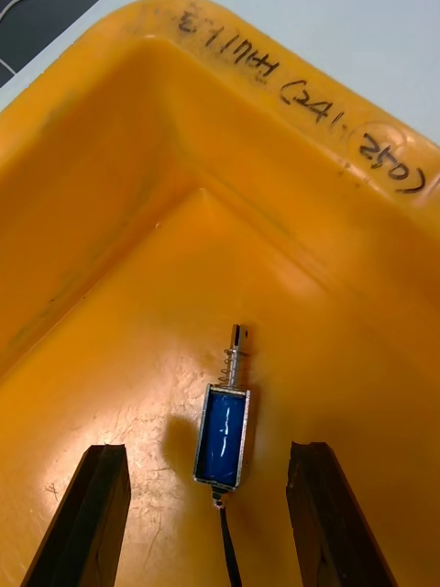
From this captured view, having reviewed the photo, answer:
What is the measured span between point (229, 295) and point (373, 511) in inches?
3.41

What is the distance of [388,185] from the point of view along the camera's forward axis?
0.072 metres

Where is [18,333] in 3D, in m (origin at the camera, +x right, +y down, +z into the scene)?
(-0.074, 0.019, 0.137)

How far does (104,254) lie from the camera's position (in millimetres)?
142

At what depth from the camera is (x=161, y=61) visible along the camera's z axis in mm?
96

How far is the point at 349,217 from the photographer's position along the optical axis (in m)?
0.087

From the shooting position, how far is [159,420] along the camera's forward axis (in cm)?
13.3

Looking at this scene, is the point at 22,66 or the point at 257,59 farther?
the point at 22,66

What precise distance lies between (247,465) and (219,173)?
0.103m

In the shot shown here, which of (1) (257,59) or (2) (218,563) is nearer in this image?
(1) (257,59)

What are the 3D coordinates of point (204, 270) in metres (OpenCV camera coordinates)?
(-0.003, -0.006, 0.145)

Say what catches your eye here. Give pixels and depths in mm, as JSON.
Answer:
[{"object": "yellow bin", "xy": [111, 182], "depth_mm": 120}]

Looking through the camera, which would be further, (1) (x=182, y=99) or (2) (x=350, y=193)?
(1) (x=182, y=99)

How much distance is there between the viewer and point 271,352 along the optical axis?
13.3 cm

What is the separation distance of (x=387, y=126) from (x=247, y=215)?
68mm

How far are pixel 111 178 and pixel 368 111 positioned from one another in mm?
79

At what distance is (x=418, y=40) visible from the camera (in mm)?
159

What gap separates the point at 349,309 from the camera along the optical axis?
0.129 m
